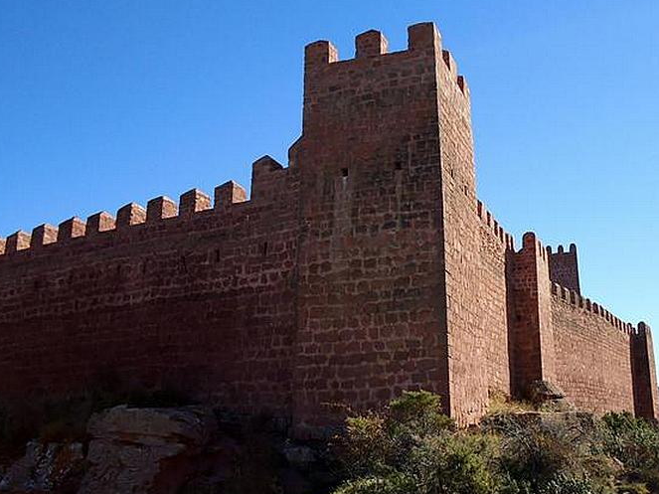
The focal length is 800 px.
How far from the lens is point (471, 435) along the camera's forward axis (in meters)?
11.8

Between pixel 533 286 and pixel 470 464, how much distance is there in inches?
402

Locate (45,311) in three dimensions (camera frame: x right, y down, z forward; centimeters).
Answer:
(-721, 164, 2026)

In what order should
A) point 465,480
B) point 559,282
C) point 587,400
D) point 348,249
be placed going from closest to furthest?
1. point 465,480
2. point 348,249
3. point 587,400
4. point 559,282

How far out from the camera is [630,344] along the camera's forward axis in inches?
1194

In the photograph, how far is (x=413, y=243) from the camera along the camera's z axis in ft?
46.0

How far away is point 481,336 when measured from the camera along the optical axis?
625 inches

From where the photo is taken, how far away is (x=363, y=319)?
1395 centimetres

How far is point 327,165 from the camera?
15.1 metres

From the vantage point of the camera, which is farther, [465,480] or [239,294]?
[239,294]

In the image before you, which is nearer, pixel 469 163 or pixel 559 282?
pixel 469 163

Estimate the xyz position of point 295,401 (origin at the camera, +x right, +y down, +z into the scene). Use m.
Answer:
(-0.60, 2.74, 14.12)

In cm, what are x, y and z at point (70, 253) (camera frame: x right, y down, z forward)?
(-651, 17, 2005)

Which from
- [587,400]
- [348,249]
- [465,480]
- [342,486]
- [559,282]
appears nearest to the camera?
[465,480]

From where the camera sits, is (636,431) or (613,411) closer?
(636,431)

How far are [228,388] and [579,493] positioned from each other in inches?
304

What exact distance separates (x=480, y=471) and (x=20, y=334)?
14.5 meters

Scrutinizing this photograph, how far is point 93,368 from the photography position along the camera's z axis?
61.2 ft

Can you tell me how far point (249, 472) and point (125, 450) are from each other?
7.58 feet

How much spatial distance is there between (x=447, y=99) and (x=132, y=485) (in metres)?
8.98

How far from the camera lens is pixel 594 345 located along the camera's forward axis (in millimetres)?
25339

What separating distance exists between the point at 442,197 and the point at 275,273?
3.89 metres

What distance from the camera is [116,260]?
1898 centimetres
